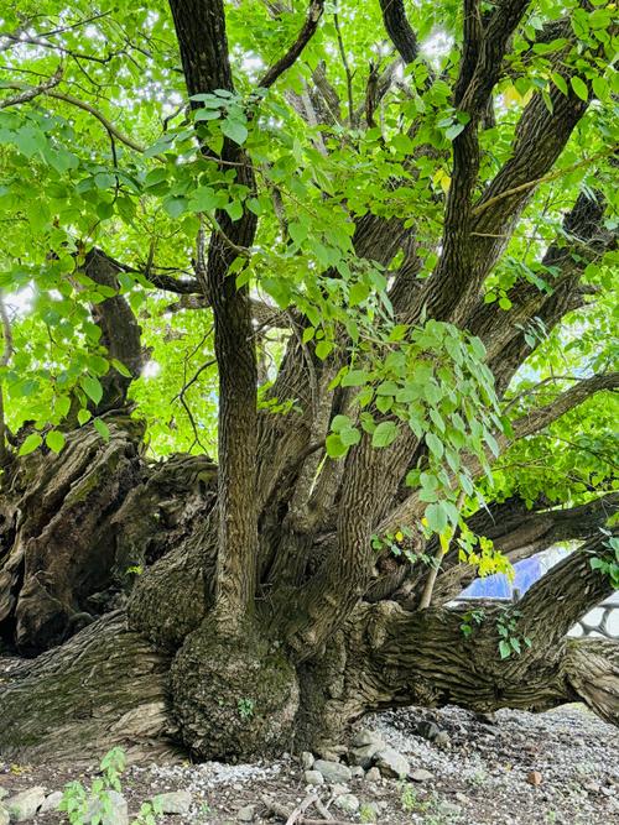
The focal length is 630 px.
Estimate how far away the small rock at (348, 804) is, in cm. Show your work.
Opposite edges: (333, 803), (359, 803)
Real span ≈ 12.6 cm
Span in pixels = 359 − 333 = 26 px
Distance = focal length × real span ÷ span in pixels = 630 × 12.6 ÷ 26 = 305.3 cm
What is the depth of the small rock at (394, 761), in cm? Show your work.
Opposite edges: (374, 764), (409, 764)
Real span ≈ 20.0 cm
Span in pixels = 409 − 374 = 35 px
Distance = focal length × real span ÷ span in pixels = 630 × 20.0 ÷ 35 = 360.0 cm
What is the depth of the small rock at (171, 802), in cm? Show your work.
Opposite edges: (151, 800), (192, 801)
Real span ≈ 18.9 cm
Span in pixels = √((192 − 151)² + (801 − 800)²) = 41 px
Distance = focal length × real span ÷ span in pixels = 630 × 18.9 ÷ 41 = 290.4 cm
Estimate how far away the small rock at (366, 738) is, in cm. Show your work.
Opposite edges: (351, 741), (385, 742)
Real span ≈ 20.7 cm
Span in pixels = √((385 − 351)² + (742 − 741)²) = 34 px
Distance = focal length × real span ÷ span in pixels = 630 × 20.7 ÷ 34 = 383.6 cm
